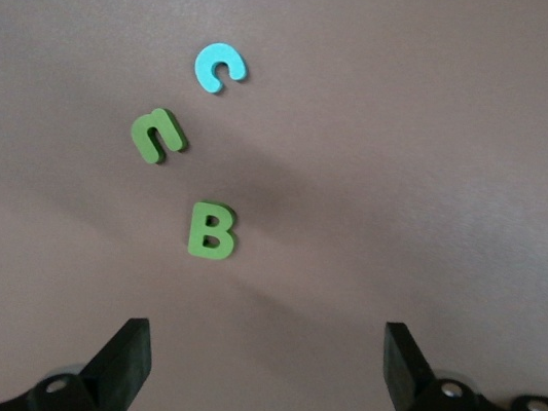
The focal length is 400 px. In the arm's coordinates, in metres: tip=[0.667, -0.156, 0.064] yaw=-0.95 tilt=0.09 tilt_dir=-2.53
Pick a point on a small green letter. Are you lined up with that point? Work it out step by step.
Small green letter: pixel (213, 239)
Going straight down, the gripper lands at: (275, 276)
Offset right in the image ≈ -0.035 m
Offset up in the image ≈ 0.024 m
Image right, in the arm's axes = (cos(yaw), sin(yaw)) = (cos(-0.95), sin(-0.95)) = (0.582, -0.813)
Image up, in the arm's axes = (-sin(yaw), cos(yaw)) = (0.813, 0.582)
Move = offset right × image right + offset up × image up = -0.035 × (0.582, -0.813) + 0.024 × (0.813, 0.582) = (-0.001, 0.042) m
Target = tip + move = (0.667, -0.156) + (-0.001, 0.042) = (0.666, -0.114) m
Length of the move = √((-0.001)² + 0.042²) = 0.042 m
Lined up (within 0.02 m)? 0.042 ≥ 0.02, so no
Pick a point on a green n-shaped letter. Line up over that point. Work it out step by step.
Green n-shaped letter: pixel (160, 121)
Going straight down, the gripper lands at: (275, 276)
Offset right in the image ≈ -0.057 m
Offset up in the image ≈ 0.090 m
Image right, in the arm's axes = (cos(yaw), sin(yaw)) = (cos(-0.95), sin(-0.95)) = (0.582, -0.813)
Image up, in the arm's axes = (-sin(yaw), cos(yaw)) = (0.813, 0.582)
Move = offset right × image right + offset up × image up = -0.057 × (0.582, -0.813) + 0.090 × (0.813, 0.582) = (0.040, 0.099) m
Target = tip + move = (0.667, -0.156) + (0.040, 0.099) = (0.707, -0.057) m
Length of the move = √(0.040² + 0.099²) = 0.107 m
Lined up already (within 0.02 m)? 0.107 ≥ 0.02, so no
